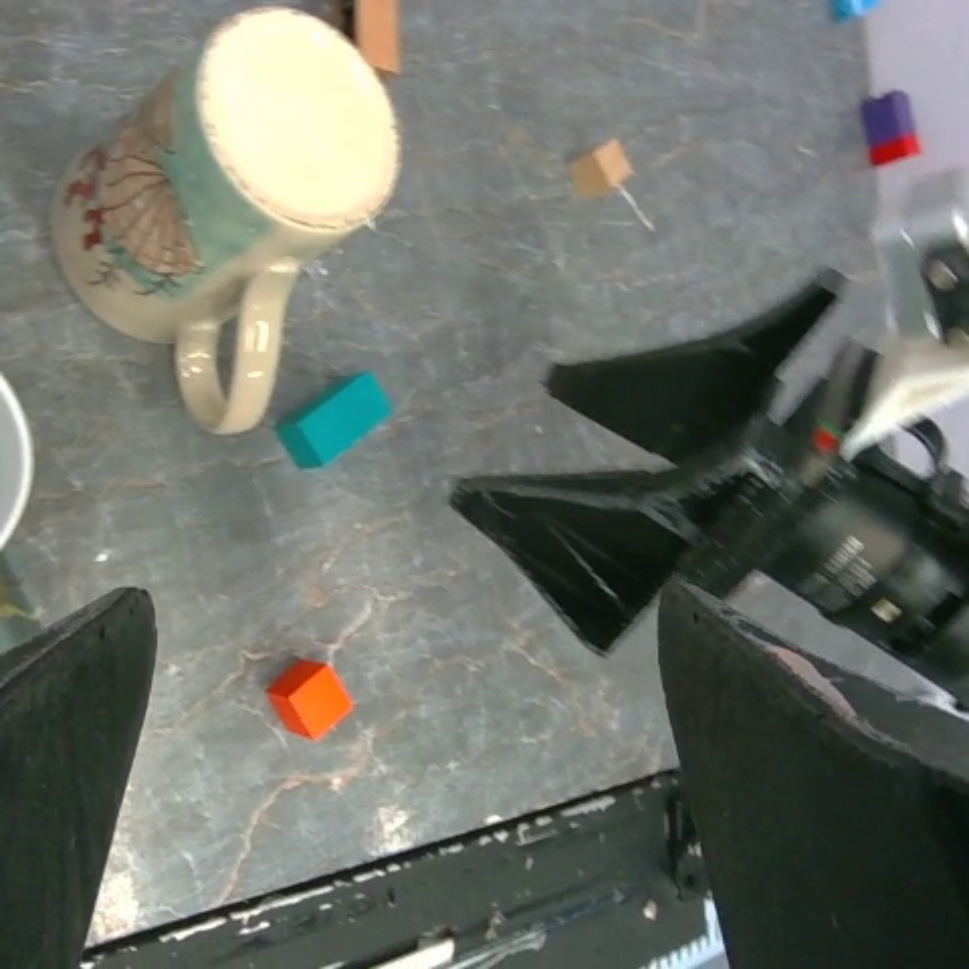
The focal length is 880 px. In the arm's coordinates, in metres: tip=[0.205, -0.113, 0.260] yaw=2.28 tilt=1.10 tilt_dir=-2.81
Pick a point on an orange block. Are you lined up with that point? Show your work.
Orange block: at (307, 695)
Spot straight below the gripper: (37, 582)
Error right in the picture: about 0.112 m
Error up in the picture: about -0.052 m
Picture right, in the arm's axes = (cos(yaw), sin(yaw)) = (cos(2.28), sin(2.28)) = (-0.651, 0.759)
Picture up, in the arm's axes = (-sin(yaw), cos(yaw)) = (-0.759, -0.651)
Move = error right * picture right + error up * picture up = 0.112 * (-0.651, 0.759) + (-0.052) * (-0.759, -0.651) = (-0.033, 0.119) m
Goal = tip + move = (0.205, -0.113) + (-0.033, 0.119) = (0.172, 0.006) m
Distance to move = sqrt((-0.033)^2 + 0.119^2) = 0.123 m
Lined up (within 0.02 m)? 0.123 >= 0.02, so no
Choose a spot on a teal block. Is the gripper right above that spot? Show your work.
Teal block: at (319, 433)
Spot straight below the gripper: (37, 582)
Error right in the picture: about 0.117 m
Error up in the picture: about 0.068 m
Picture right, in the arm's axes = (cos(yaw), sin(yaw)) = (cos(2.28), sin(2.28)) = (-0.651, 0.759)
Picture up, in the arm's axes = (-sin(yaw), cos(yaw)) = (-0.759, -0.651)
Move = error right * picture right + error up * picture up = 0.117 * (-0.651, 0.759) + 0.068 * (-0.759, -0.651) = (-0.128, 0.045) m
Goal = tip + move = (0.205, -0.113) + (-0.128, 0.045) = (0.077, -0.068) m
Distance to move = sqrt((-0.128)^2 + 0.045^2) = 0.136 m
Lined up (within 0.02 m)? 0.136 >= 0.02, so no
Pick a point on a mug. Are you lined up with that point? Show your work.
Mug: at (241, 172)
Spot straight below the gripper: (37, 582)
Error right in the picture: about 0.022 m
Error up in the picture: about 0.125 m
Picture right, in the arm's axes = (cos(yaw), sin(yaw)) = (cos(2.28), sin(2.28)) = (-0.651, 0.759)
Picture up, in the arm's axes = (-sin(yaw), cos(yaw)) = (-0.759, -0.651)
Move = error right * picture right + error up * picture up = 0.022 * (-0.651, 0.759) + 0.125 * (-0.759, -0.651) = (-0.109, -0.065) m
Goal = tip + move = (0.205, -0.113) + (-0.109, -0.065) = (0.096, -0.178) m
Distance to move = sqrt((-0.109)^2 + (-0.065)^2) = 0.127 m
Lined up (within 0.02 m)? 0.127 >= 0.02, so no
